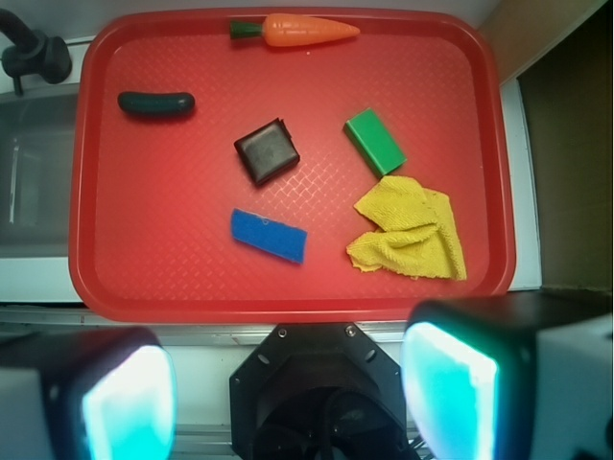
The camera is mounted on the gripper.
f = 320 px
**Give the pixel coordinates of the pickle.**
x=155, y=102

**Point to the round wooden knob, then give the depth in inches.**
No round wooden knob in this image

**Give an estimate of the distance between the surface at x=301, y=145 and the surface at x=340, y=38.**
4.6 inches

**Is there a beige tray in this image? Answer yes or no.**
No

**Need depth of the surface at x=247, y=180 from the camera.**
11.7 inches

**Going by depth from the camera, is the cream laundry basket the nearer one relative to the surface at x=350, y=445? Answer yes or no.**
Can't see any cream laundry basket

